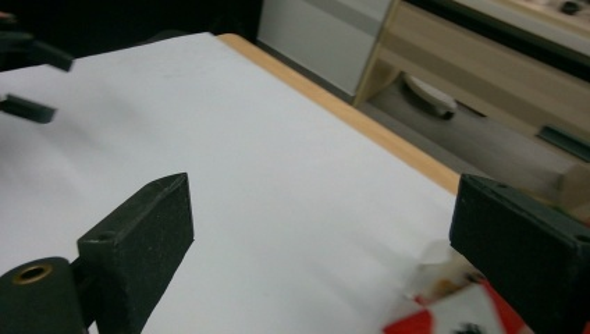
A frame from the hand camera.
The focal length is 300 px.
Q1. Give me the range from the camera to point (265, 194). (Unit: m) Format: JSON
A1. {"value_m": 0.408}

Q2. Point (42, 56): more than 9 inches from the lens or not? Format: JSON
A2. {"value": true}

